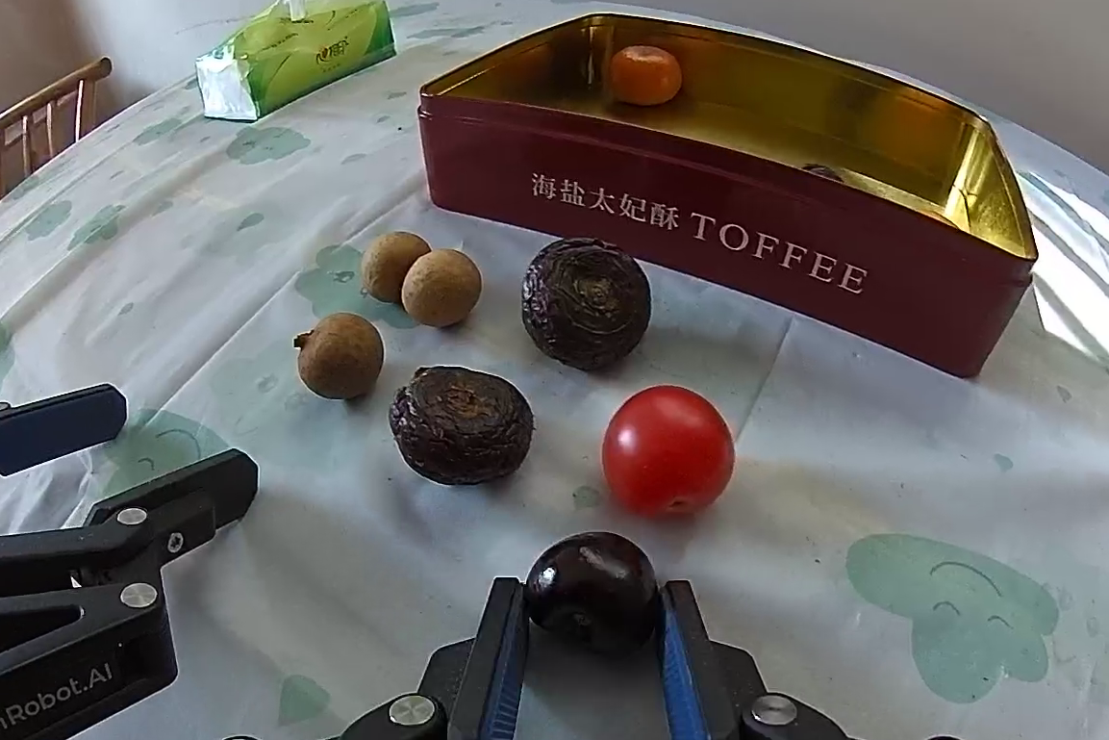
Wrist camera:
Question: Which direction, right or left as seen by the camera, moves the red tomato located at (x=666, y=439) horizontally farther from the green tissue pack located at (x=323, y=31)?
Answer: right

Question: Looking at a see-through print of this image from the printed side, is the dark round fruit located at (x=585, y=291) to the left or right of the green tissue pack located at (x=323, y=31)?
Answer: right

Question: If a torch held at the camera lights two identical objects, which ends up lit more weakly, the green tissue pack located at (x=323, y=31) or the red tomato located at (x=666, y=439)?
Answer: the green tissue pack

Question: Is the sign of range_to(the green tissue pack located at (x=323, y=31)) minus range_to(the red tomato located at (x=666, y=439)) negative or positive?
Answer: positive

